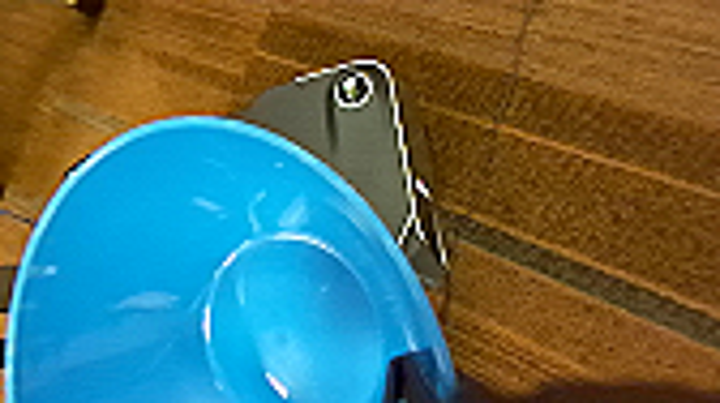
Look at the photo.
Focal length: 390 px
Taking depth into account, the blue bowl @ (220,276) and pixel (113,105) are 116 centimeters apart.
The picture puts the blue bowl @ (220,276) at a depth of 20 centimeters.
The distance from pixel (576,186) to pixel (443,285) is 30 centimeters.
